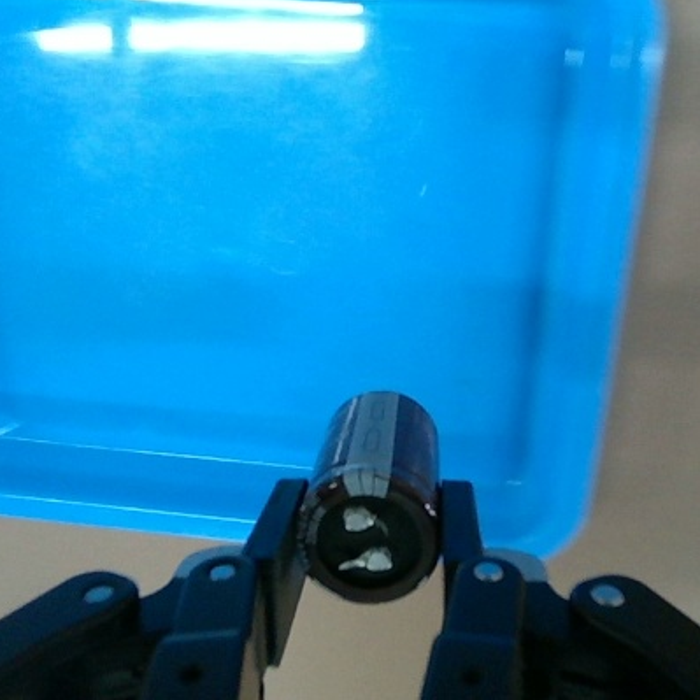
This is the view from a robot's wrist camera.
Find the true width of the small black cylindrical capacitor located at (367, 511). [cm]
2.6 centimeters.
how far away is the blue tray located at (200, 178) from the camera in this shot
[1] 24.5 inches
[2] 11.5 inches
[2]
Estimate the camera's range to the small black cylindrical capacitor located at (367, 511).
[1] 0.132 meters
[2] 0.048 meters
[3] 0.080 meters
[1]
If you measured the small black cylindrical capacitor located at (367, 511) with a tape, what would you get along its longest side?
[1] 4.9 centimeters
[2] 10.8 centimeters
[1]
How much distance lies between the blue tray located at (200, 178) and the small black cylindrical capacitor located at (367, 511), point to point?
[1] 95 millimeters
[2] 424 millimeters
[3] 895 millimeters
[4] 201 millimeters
[4]
